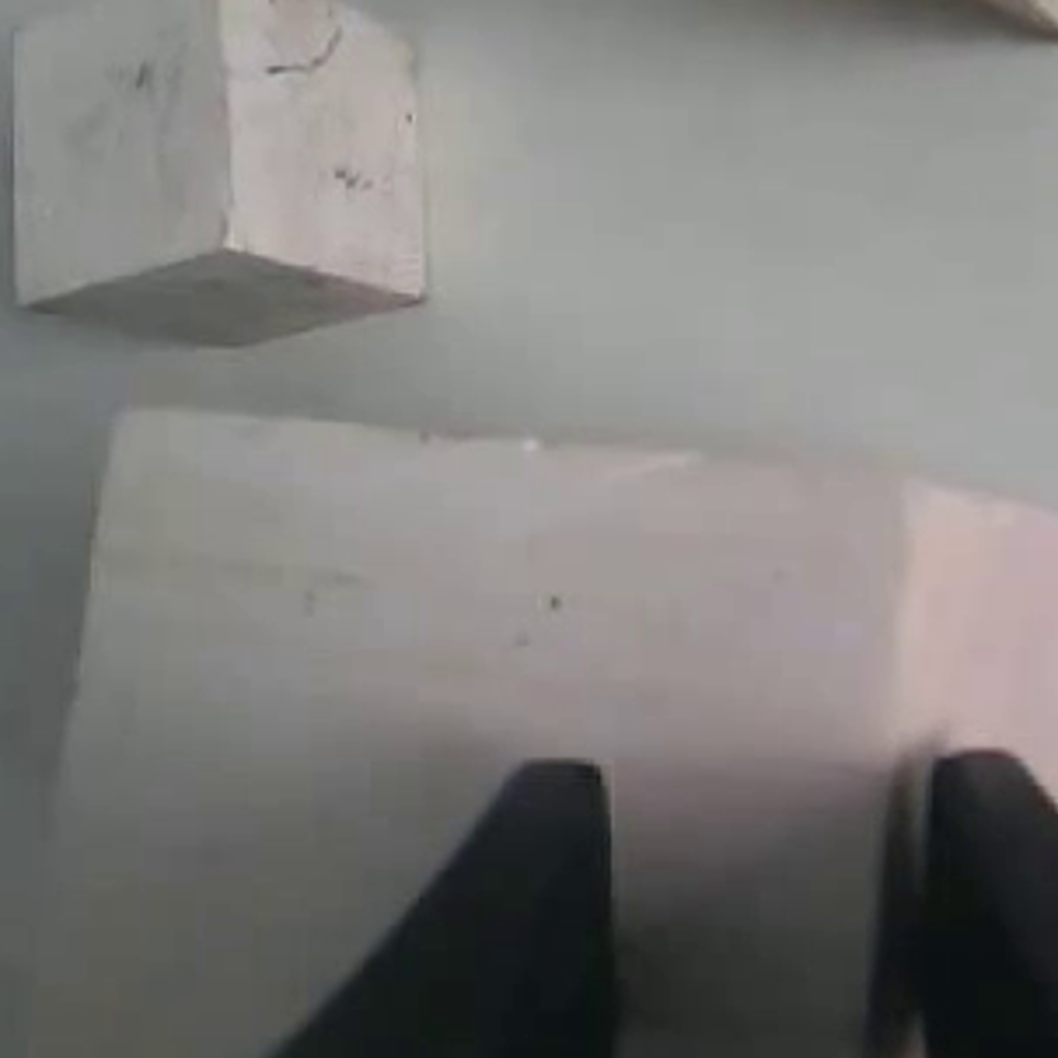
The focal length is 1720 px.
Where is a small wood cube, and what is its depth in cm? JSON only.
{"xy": [214, 120], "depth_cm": 21.5}
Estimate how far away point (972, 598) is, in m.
0.129
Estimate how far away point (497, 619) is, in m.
0.126
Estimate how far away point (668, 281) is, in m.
0.225
